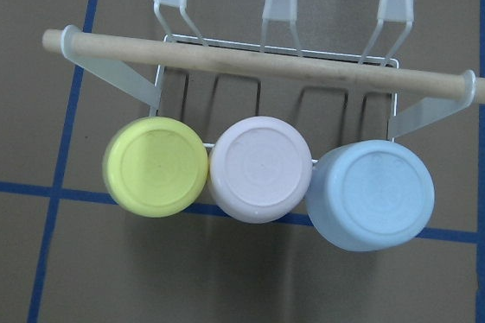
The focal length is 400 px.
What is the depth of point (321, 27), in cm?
39.9
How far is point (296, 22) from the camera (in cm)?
40.2
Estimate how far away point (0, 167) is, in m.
0.397
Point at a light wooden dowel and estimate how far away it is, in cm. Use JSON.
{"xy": [131, 50], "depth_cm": 22.3}
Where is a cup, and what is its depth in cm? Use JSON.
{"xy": [370, 197], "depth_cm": 21.4}
